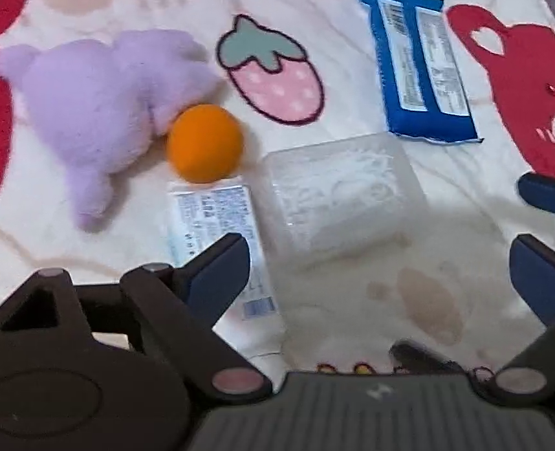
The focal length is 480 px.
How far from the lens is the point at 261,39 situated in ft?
0.98

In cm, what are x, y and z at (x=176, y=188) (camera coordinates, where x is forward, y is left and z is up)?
(23.6, 5.0, 1.7)

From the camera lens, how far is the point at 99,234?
0.23m

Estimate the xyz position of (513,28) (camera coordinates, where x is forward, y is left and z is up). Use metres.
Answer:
(0.399, -0.226, 0.187)

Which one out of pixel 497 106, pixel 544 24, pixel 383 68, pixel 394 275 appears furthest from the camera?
pixel 544 24

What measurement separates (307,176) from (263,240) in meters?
0.04

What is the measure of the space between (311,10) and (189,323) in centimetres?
29.8

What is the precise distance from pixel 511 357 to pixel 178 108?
0.26m

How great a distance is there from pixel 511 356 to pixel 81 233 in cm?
27.3

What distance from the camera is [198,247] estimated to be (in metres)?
0.23

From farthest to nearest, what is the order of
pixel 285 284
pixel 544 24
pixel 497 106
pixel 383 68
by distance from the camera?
pixel 544 24, pixel 497 106, pixel 383 68, pixel 285 284

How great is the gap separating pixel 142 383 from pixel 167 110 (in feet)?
0.64

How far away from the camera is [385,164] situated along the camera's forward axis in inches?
10.77

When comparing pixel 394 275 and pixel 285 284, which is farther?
pixel 394 275

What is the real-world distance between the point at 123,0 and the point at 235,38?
79mm

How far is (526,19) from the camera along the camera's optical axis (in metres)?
0.41

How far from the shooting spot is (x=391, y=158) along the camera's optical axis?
276mm

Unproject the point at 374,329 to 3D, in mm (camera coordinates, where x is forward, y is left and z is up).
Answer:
(267, -53, -60)

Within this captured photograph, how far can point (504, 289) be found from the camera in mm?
307

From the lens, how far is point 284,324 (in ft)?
0.77

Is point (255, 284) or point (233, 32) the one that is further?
point (233, 32)

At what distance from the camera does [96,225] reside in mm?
233

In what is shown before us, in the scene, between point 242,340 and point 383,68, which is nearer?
point 242,340
